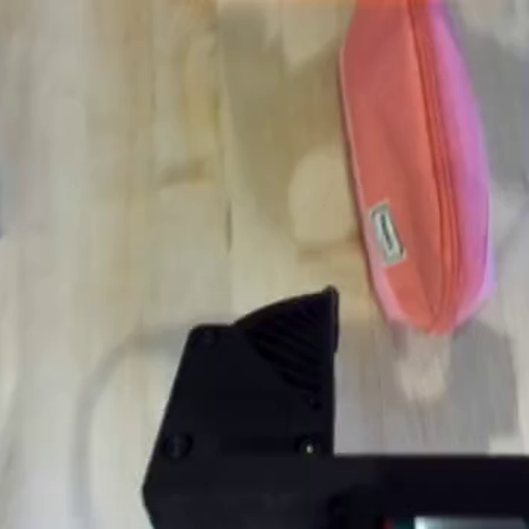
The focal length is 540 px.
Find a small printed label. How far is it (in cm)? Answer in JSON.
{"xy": [385, 229], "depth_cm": 32.8}
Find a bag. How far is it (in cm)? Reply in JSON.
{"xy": [409, 102], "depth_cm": 28.9}
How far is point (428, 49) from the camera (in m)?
0.28
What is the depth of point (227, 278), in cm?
35.6
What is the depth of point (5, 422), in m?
0.33
